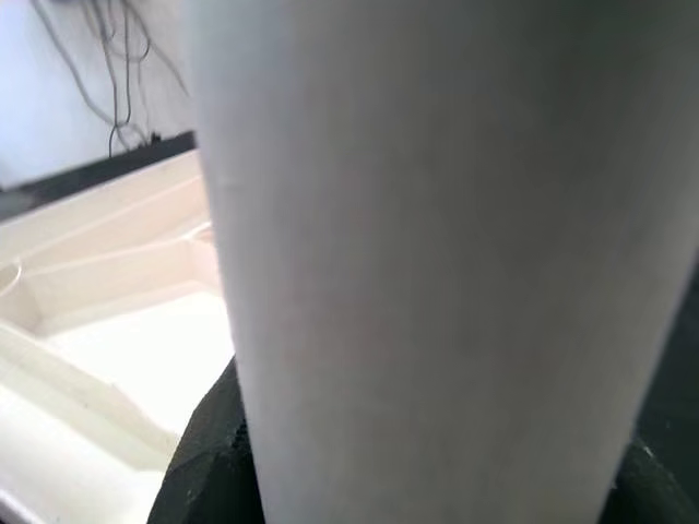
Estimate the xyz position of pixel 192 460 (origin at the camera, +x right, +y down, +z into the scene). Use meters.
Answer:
(-0.022, 0.028, 0.061)

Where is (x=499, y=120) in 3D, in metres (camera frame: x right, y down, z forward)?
(0.013, -0.012, 0.039)

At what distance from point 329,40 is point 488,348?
35 mm

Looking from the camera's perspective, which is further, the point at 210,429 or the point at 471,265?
the point at 210,429

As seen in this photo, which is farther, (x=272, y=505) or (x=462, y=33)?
(x=272, y=505)

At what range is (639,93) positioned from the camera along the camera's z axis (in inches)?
1.53

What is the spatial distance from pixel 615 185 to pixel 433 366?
0.085 feet

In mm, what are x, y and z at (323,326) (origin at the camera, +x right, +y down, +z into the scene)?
(-3, 8, 50)

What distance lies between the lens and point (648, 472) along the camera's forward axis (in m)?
0.06

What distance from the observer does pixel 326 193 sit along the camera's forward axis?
0.04 m

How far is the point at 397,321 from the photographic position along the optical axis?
0.05m

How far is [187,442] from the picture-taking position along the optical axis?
0.06 m

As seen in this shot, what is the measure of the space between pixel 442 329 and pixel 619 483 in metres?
0.04

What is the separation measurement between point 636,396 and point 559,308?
0.078 feet

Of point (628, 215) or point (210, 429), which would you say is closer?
point (628, 215)

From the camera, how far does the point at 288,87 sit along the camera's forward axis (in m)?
0.04

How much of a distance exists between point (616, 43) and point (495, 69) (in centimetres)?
1.0

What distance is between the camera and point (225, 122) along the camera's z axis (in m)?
0.05

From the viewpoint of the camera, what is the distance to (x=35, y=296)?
0.26 m

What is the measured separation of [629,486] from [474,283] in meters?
0.04

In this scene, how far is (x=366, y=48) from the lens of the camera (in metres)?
0.04
